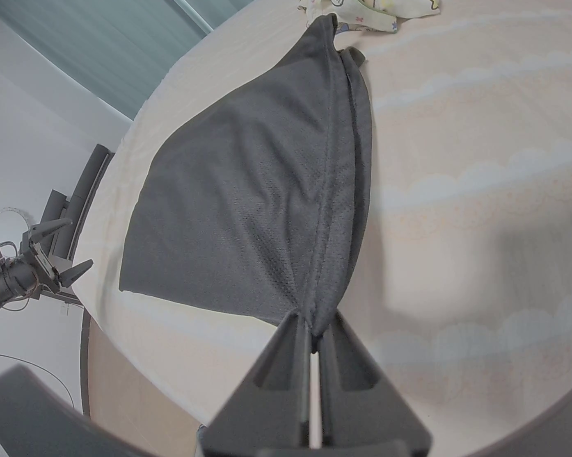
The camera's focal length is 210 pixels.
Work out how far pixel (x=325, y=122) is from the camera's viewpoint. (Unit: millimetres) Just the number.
128
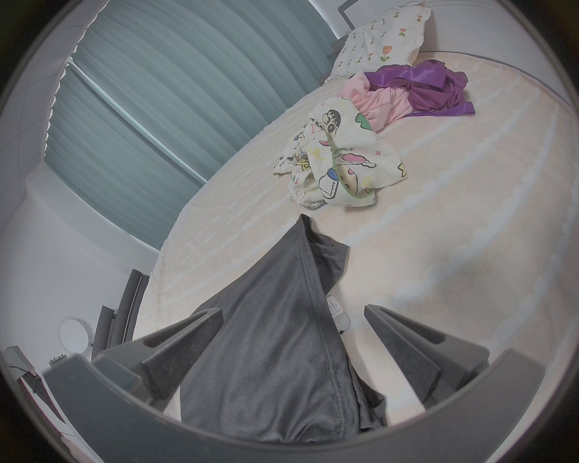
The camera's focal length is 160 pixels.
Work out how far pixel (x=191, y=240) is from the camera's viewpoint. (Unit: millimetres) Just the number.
547
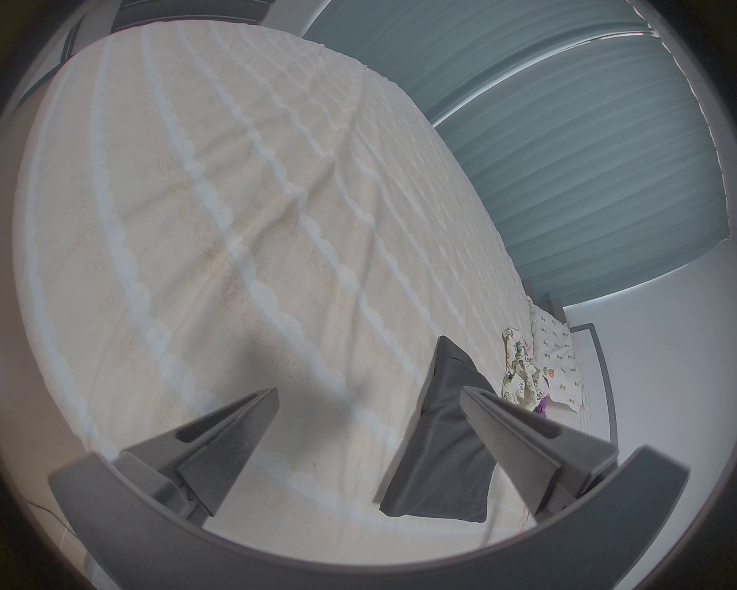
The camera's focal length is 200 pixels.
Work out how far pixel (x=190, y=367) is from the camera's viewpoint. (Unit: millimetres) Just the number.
88
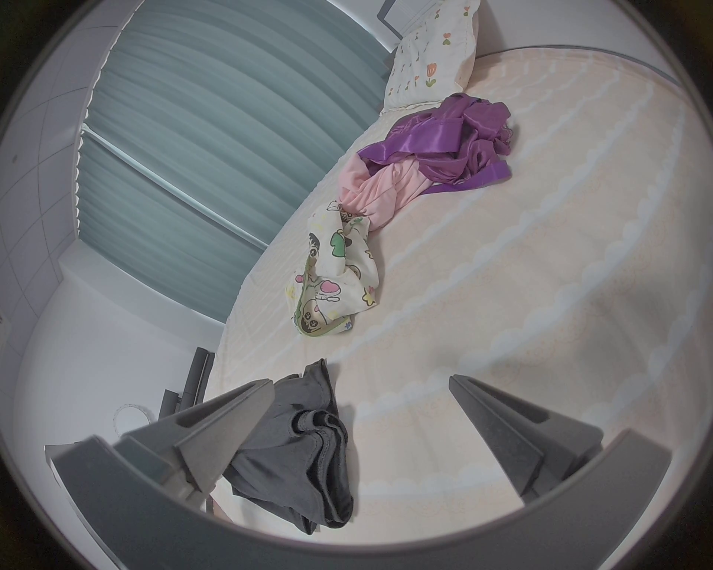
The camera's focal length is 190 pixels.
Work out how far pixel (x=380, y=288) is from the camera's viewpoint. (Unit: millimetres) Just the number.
244
